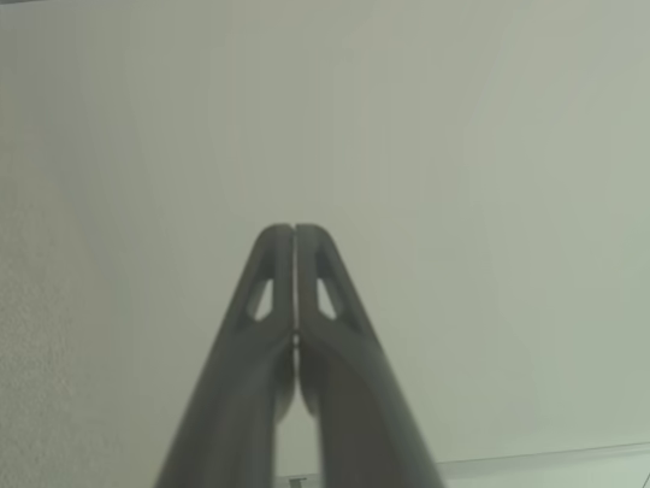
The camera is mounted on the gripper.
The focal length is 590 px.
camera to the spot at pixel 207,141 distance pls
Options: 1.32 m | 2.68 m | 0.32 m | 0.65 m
0.65 m

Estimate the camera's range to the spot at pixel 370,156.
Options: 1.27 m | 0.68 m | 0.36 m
0.68 m

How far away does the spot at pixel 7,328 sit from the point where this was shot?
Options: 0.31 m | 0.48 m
0.31 m

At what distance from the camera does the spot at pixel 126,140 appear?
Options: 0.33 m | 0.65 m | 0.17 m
0.65 m

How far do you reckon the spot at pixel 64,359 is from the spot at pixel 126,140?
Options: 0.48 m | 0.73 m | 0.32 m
0.32 m

